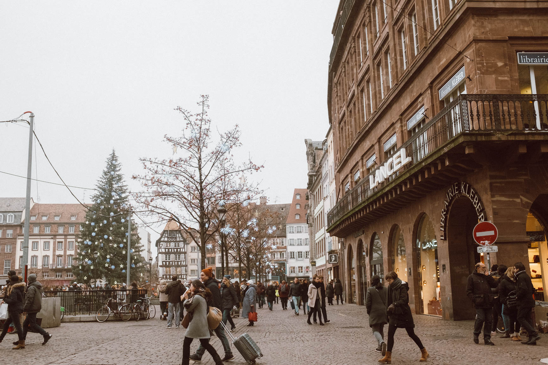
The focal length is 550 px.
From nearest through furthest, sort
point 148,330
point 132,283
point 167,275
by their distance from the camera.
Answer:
point 148,330 → point 132,283 → point 167,275

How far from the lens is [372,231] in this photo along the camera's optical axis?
98.0ft

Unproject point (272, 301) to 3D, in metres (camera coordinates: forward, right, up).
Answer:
(35.12, -0.12, -7.68)

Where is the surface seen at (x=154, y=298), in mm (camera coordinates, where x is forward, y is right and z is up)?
(43656, -9559, -9318)

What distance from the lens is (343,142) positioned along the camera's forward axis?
40594mm

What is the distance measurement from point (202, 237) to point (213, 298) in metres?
15.2

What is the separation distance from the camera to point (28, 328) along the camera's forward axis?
46.7ft

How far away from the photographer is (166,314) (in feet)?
81.8

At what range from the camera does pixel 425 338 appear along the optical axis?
13484 millimetres

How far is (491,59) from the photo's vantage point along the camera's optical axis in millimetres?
16188

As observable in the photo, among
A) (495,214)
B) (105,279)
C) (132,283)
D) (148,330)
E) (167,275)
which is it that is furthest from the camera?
(167,275)

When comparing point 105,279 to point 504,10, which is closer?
point 504,10

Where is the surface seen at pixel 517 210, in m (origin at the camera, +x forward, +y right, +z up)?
(15.20, 6.78, -0.79)

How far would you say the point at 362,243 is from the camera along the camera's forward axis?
33.0 meters

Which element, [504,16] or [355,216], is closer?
[504,16]

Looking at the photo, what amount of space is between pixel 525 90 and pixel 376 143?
12501mm

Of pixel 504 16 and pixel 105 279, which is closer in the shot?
pixel 504 16

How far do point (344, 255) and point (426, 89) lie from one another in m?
22.1

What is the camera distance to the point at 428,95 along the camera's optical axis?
800 inches

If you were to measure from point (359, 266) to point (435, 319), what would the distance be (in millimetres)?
15009

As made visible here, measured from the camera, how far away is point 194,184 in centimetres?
2967

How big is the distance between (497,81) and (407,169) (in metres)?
4.43

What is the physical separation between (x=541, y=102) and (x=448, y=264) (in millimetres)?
6277
